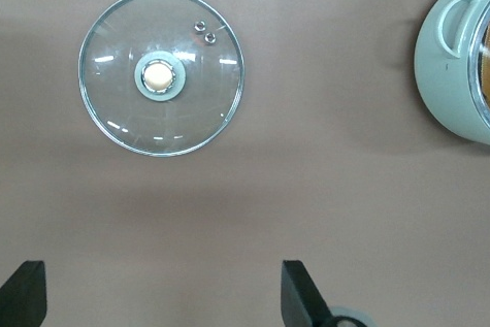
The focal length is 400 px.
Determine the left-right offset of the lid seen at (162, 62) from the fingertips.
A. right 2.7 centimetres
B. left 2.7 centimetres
B
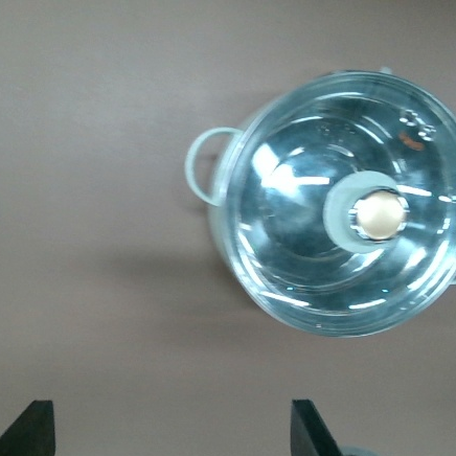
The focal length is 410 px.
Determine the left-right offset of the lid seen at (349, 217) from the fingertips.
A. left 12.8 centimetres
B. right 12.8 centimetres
B
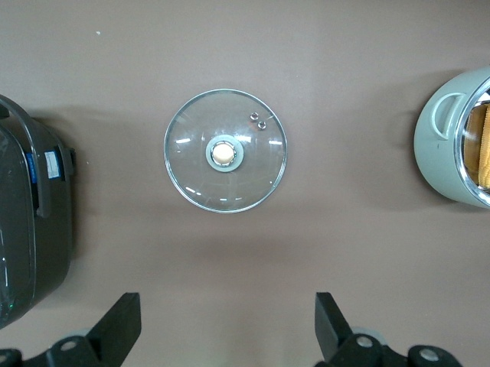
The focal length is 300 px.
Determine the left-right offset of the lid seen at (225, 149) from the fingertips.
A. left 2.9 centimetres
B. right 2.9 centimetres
A
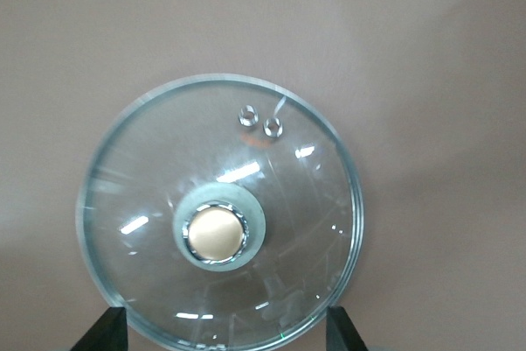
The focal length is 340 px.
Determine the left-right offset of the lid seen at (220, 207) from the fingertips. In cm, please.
Left 1.0 centimetres
